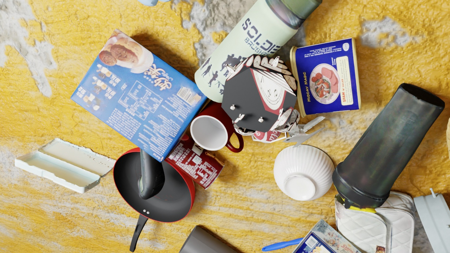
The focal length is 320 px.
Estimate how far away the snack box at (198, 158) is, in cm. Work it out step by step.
Edge pixels: (175, 146), (216, 178)
True size parallel to the image plane ≈ 10.9 cm
Size in the image = √((216 - 175)² + (178 - 146)²) = 52 px
Distance from the camera = focal length × true size / size in the image = 320 × 10.9 / 52 = 67.1 cm
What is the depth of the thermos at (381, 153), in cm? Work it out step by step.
Edge pixels: (422, 88), (346, 208)
True size parallel to the image plane ≈ 23.0 cm
Size in the image = √((422 - 346)² + (208 - 88)²) = 142 px
Distance from the camera = focal length × true size / size in the image = 320 × 23.0 / 142 = 51.8 cm
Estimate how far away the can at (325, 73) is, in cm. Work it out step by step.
Edge pixels: (321, 43), (330, 112)
True size parallel to the image plane ≈ 11.0 cm
Size in the image = √((330 - 321)² + (112 - 43)²) = 70 px
Distance from the camera = focal length × true size / size in the image = 320 × 11.0 / 70 = 50.3 cm
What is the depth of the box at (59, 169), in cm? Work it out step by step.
Edge pixels: (19, 156), (93, 187)
True size parallel to the image plane ≈ 19.5 cm
Size in the image = √((93 - 19)² + (187 - 156)²) = 80 px
Distance from the camera = focal length × true size / size in the image = 320 × 19.5 / 80 = 78.0 cm
